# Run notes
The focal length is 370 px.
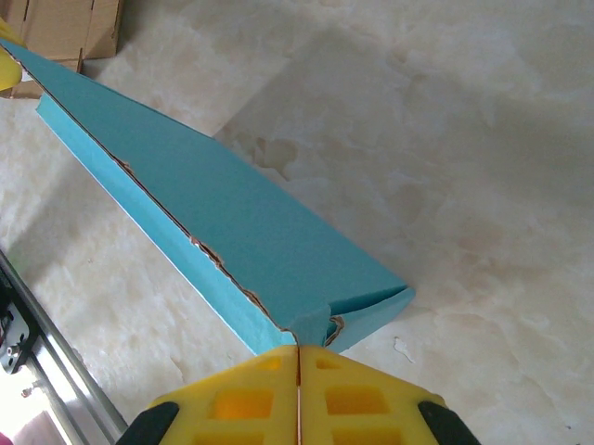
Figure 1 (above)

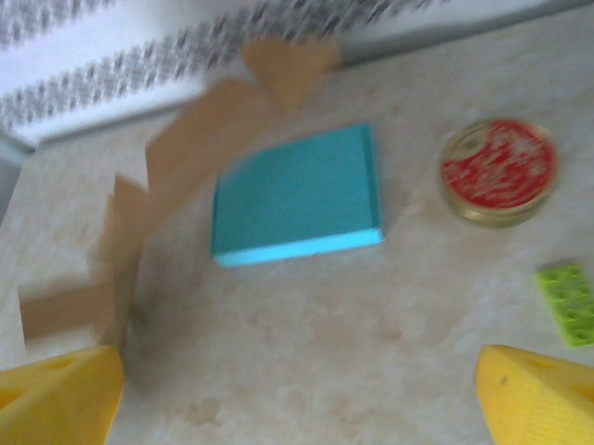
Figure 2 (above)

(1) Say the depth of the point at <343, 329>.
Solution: I'd estimate 36.6 centimetres.
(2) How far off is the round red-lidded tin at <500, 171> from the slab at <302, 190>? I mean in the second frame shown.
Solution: 19.4 centimetres
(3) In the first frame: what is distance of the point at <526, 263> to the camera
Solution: Somewhere near 19.6 centimetres.
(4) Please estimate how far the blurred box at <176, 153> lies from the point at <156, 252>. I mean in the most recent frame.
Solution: 19.2 centimetres or so.
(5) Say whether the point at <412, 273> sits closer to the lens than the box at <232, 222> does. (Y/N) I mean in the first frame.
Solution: N
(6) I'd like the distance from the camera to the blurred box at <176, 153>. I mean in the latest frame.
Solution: It's 36.3 centimetres away.
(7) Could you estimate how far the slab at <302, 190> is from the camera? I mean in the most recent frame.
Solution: Around 40.7 centimetres.
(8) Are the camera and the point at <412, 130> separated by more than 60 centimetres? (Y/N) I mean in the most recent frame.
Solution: N
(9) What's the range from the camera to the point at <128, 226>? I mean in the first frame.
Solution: The point at <128, 226> sits about 34.7 centimetres away.
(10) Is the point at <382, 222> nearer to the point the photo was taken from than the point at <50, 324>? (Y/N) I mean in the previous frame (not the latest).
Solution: Y
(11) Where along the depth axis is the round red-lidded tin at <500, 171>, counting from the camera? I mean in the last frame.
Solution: 32.3 centimetres.
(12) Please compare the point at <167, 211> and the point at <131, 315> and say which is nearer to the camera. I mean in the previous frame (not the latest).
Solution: Should be the point at <167, 211>.
